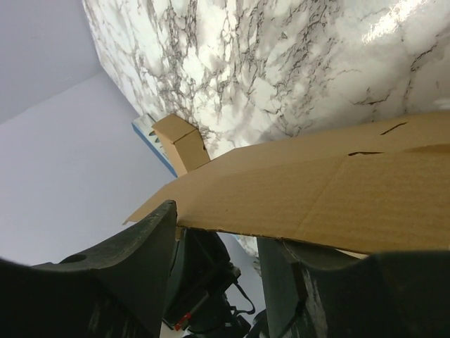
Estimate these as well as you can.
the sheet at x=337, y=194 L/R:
right
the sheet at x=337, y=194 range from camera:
10.9 centimeters
